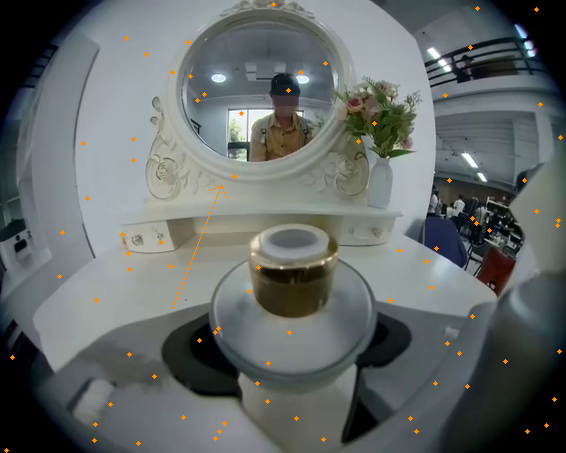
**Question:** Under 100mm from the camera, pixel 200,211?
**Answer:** no

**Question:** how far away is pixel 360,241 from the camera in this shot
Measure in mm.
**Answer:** Roughly 291mm.

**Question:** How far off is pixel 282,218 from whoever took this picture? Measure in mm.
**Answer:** It's roughly 361mm from the lens.

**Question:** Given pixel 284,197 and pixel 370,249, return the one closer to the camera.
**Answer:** Going with pixel 370,249.

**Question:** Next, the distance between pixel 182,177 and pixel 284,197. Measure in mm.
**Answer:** About 285mm apart.

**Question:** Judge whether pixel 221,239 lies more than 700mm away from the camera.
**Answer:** no

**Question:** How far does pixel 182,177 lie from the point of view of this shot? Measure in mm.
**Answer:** Roughly 296mm.

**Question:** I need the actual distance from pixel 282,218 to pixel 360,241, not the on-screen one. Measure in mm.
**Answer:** Roughly 207mm in a straight line.

